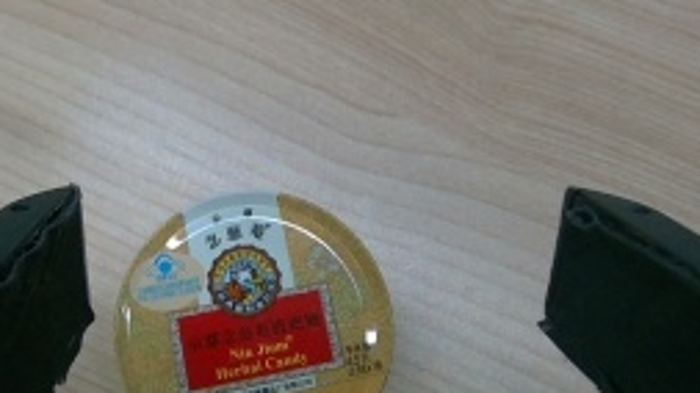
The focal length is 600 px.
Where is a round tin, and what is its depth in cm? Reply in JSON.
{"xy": [255, 336], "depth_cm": 14.5}
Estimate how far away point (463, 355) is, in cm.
17.0
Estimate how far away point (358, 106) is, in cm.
18.8
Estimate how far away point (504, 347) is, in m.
0.171
